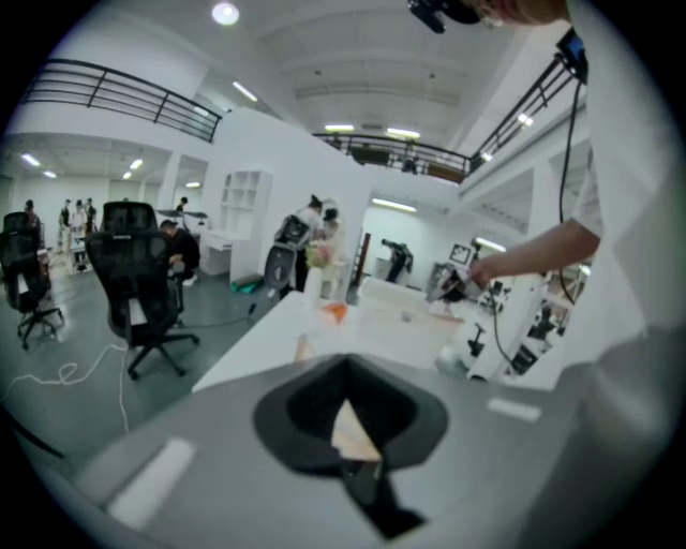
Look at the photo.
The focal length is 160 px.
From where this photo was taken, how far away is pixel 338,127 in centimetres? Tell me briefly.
Approximately 515cm.

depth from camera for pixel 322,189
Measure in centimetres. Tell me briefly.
I'd estimate 219cm.

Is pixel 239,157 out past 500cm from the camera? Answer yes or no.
No.

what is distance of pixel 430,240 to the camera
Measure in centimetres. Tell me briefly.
Around 425cm.

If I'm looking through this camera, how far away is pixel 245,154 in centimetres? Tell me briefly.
I'd estimate 239cm.

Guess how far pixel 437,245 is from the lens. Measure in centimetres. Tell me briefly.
The depth is 422cm.

